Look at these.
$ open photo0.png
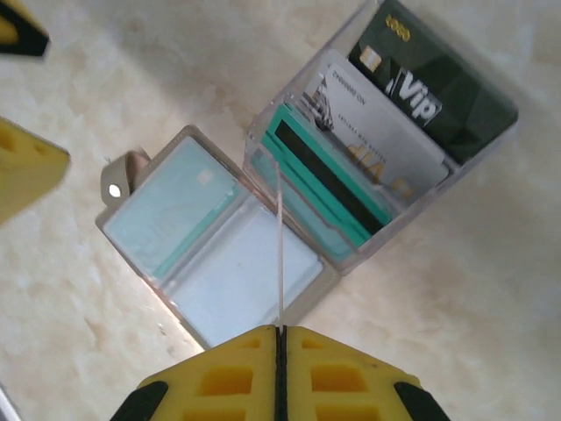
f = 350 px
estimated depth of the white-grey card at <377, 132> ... 187 mm
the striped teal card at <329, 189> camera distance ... 200 mm
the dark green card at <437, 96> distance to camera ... 175 mm
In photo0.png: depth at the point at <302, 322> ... 232 mm
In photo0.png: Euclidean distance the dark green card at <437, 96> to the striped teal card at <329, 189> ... 74 mm
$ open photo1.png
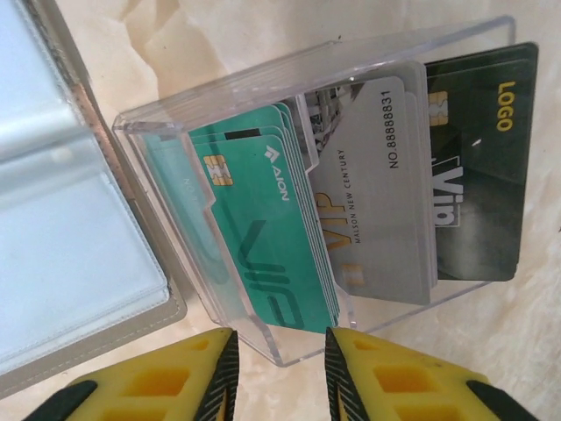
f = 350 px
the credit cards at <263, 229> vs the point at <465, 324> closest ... the credit cards at <263, 229>
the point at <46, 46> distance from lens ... 105 mm
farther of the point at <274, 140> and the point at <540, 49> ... the point at <540, 49>
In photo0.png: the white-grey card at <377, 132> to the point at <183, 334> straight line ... 186 mm
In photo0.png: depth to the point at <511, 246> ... 218 mm
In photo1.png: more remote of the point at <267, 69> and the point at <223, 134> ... the point at <267, 69>
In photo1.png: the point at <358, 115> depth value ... 104 mm
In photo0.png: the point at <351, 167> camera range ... 191 mm
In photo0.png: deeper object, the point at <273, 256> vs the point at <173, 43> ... the point at <173, 43>
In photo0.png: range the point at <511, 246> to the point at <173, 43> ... 282 mm
